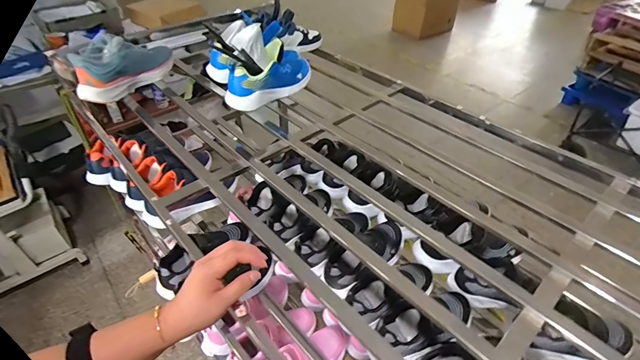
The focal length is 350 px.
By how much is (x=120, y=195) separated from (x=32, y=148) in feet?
4.91

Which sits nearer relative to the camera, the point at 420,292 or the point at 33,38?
the point at 420,292

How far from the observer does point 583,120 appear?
91.49 inches

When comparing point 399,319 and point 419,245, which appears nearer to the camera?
point 399,319

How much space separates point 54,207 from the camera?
1.80 metres

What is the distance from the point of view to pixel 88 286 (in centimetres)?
156.5

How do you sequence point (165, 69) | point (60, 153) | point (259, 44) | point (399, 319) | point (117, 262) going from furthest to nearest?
point (60, 153)
point (117, 262)
point (165, 69)
point (259, 44)
point (399, 319)

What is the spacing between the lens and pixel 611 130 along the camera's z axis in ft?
6.67

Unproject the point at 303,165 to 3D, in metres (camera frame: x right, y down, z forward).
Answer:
(-0.042, -0.035, 0.881)

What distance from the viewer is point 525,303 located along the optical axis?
448mm

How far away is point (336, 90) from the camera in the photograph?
89.6 cm

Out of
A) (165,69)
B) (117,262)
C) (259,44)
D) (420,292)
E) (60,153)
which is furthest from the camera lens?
(60,153)

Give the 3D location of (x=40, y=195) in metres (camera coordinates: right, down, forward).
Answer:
(-1.255, 0.069, 1.591)

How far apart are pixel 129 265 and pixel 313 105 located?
1.29 metres

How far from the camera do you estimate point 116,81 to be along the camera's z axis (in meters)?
0.79

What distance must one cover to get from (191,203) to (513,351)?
0.66 m

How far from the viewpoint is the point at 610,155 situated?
203.2 centimetres

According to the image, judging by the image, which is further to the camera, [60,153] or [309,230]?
[60,153]

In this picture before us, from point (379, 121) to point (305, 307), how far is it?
1.588 ft

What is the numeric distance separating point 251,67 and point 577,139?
2.25 metres

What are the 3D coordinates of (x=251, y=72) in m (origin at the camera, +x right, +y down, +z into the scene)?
(-0.144, -0.228, 0.748)

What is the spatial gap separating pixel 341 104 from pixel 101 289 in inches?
55.33

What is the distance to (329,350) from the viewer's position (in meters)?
0.76
